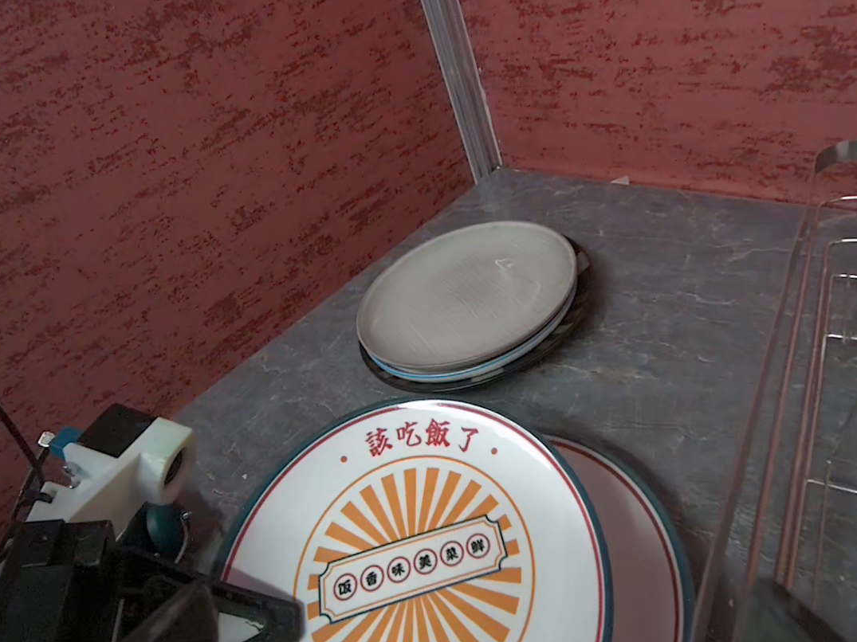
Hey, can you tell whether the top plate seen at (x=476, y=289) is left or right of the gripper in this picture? right
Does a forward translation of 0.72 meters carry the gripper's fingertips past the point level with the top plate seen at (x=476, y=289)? yes
